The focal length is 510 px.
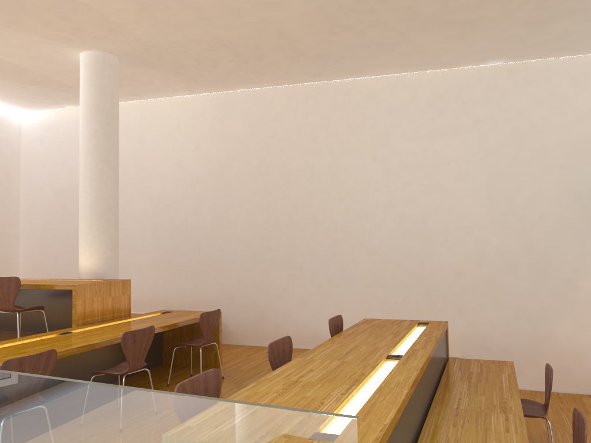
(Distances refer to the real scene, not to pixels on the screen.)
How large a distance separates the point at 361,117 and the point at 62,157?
4.83 metres

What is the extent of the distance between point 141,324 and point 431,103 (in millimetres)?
4090

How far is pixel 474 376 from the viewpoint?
12.6 ft

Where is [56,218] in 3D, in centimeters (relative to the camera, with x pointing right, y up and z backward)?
(-379, 5, -810)

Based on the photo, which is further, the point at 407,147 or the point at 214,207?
the point at 214,207

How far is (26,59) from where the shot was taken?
6060 mm

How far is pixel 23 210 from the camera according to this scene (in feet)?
27.4

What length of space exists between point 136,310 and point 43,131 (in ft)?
11.1

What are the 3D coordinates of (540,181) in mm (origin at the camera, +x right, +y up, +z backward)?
(2699, 442, -5638)

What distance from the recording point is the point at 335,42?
544 centimetres

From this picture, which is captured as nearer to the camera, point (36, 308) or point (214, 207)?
point (36, 308)

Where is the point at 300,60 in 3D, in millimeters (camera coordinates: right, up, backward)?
(64, 1871, -5935)

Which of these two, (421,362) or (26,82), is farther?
(26,82)

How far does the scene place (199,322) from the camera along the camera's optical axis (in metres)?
4.73

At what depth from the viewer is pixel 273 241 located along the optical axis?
22.1ft

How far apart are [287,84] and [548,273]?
153 inches

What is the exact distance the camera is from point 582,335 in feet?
17.8

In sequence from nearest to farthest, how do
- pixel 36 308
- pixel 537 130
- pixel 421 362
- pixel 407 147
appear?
pixel 421 362 < pixel 36 308 < pixel 537 130 < pixel 407 147

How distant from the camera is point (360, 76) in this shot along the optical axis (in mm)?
6375

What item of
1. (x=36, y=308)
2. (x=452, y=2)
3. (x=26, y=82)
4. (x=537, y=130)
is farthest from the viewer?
(x=26, y=82)

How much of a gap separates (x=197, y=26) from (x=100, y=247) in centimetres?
258

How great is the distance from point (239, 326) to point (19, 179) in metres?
4.59

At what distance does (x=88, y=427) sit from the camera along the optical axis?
196 centimetres
